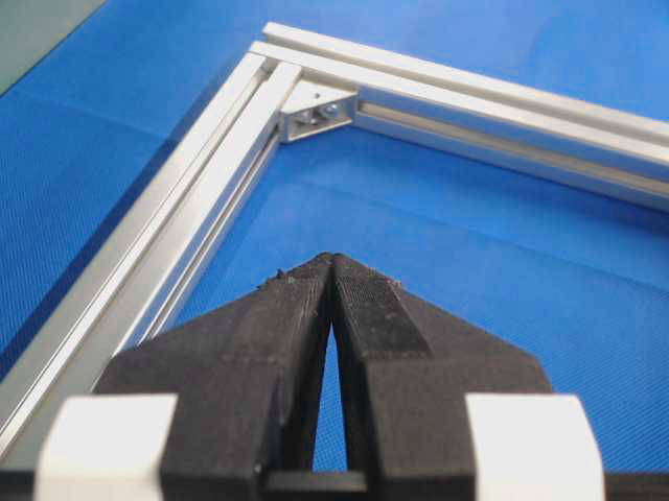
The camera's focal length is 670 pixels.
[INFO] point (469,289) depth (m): 0.26
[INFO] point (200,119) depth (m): 0.28
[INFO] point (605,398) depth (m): 0.23
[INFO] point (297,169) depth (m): 0.30
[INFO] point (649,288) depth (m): 0.27
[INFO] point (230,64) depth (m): 0.35
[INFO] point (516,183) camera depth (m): 0.30
